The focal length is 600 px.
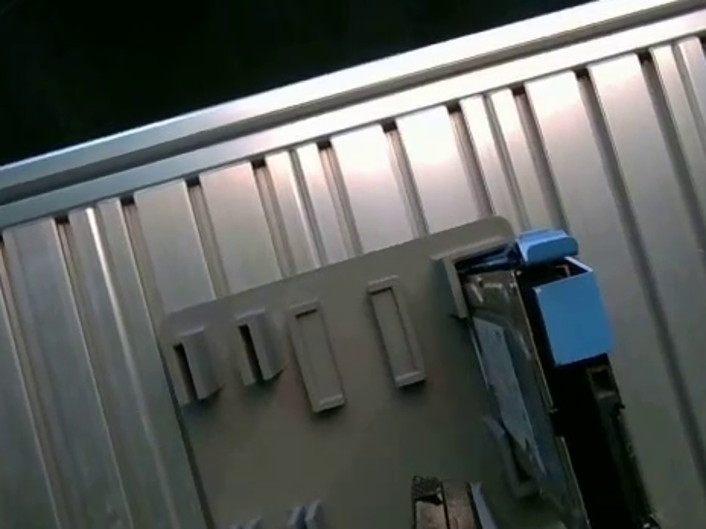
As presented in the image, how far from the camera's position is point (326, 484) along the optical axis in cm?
33.9

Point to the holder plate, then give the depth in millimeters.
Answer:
(326, 452), 340 millimeters

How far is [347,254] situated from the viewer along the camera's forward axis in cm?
34.8

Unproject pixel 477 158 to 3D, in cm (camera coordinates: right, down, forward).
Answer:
(7.2, -6.2, 34.6)

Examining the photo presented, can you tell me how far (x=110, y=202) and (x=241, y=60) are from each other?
0.877 m

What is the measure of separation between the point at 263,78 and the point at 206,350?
0.910m

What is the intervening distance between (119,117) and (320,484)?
1.018m

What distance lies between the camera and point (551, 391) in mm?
189

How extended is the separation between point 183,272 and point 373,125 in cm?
13.9

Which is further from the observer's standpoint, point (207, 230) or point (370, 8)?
point (370, 8)

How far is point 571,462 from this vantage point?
0.188m

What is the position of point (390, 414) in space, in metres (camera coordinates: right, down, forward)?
(0.021, 0.083, 0.337)

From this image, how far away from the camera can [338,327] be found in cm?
33.9

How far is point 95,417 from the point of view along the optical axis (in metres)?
0.355

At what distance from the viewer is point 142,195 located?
35.7cm

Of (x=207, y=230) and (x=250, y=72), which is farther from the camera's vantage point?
(x=250, y=72)

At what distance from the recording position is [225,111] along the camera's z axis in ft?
1.160

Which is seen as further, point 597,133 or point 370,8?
point 370,8

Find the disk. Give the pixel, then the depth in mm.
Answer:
(545,377), 190 mm
